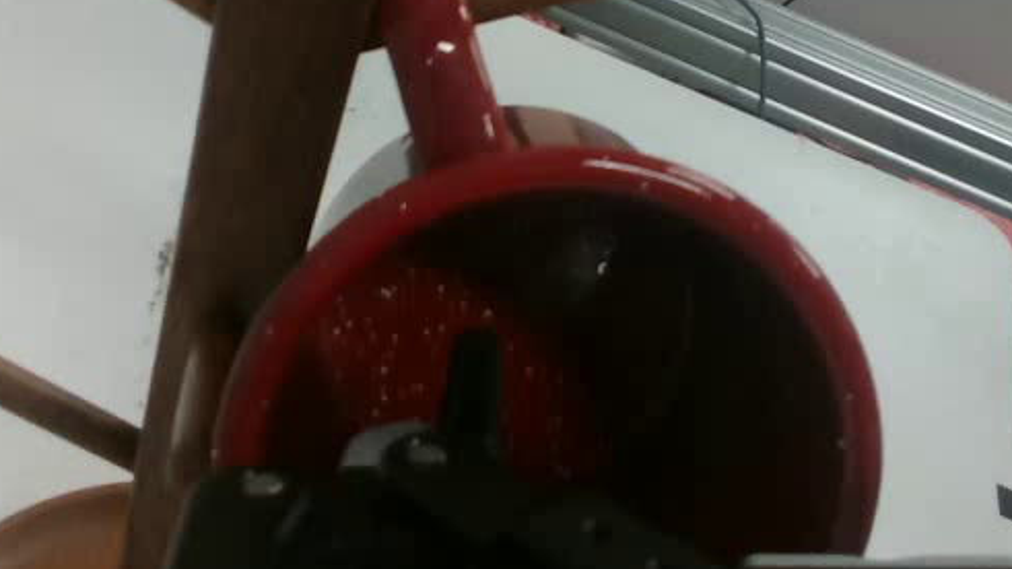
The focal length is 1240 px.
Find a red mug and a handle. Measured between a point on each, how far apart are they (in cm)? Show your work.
Red mug: at (689, 372), depth ≈ 25.8 cm
Handle: at (427, 23), depth ≈ 19.0 cm
Gap in the image plane ≈ 8.1 cm
Depth gap = 25.8 - 19.0 = 6.8 cm
Straight-line distance = √(gap in the image plane² + depth gap²) = √(8.1² + 6.8²) = 10.6 cm
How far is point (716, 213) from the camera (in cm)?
17.4
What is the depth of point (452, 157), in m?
0.184
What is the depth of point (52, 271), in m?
0.478
